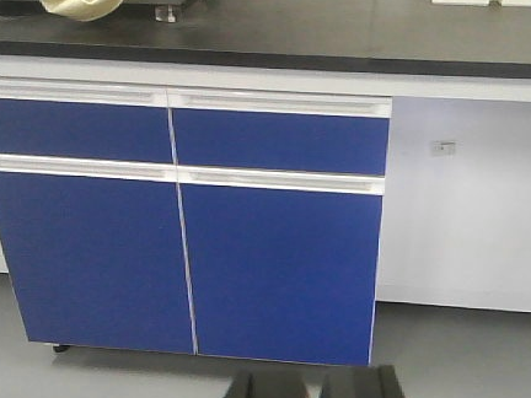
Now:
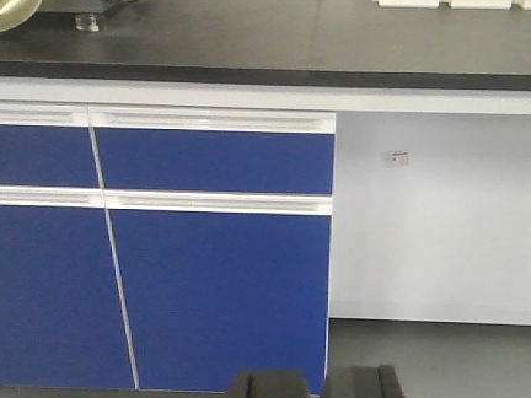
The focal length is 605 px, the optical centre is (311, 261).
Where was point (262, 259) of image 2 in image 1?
[316, 235]
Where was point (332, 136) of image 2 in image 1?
[387, 121]
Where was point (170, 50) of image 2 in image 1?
[241, 39]
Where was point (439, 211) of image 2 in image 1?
[483, 200]
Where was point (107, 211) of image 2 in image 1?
[178, 186]
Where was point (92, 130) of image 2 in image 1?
[170, 111]
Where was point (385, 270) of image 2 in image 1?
[428, 256]
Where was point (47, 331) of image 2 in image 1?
[116, 295]
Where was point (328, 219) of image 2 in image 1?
[380, 199]
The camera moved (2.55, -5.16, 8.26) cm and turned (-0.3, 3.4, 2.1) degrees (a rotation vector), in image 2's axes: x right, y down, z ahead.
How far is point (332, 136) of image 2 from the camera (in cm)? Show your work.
Match in image 1: (387, 121)
Lens distortion: small
With the camera's turn undone = (387, 121) rotated by (0.3, -3.4, -2.1) degrees = (346, 116)
Disparity in y = 116 - 136 = -20 px
Pixels from centre = 116 - 261 = -145 px
Depth = (focal length * move down - pixels from centre * move ahead) / disparity = (605 * (-5.16) - (-145) * 8.26) / (-20) = (-3121.8 - (-1197.7)) / (-20) = -1924.1 / (-20) = 96.2 cm
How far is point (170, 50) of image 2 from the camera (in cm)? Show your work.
Match in image 1: (241, 39)
Lens distortion: small
With the camera's turn undone = (241, 39) rotated by (0.3, -3.4, -2.1) degrees = (196, 37)
Disparity in x = 196 - 170 = 26 px
Pixels from centre = 196 - 311 = -115 px
Depth = (focal length * move right - pixels from centre * move ahead) / disparity = (605 * 2.55 - (-115) * 8.26) / 26 = (1542.75 - (-949.9)) / 26 = 2492.65 / 26 = 95.9 cm
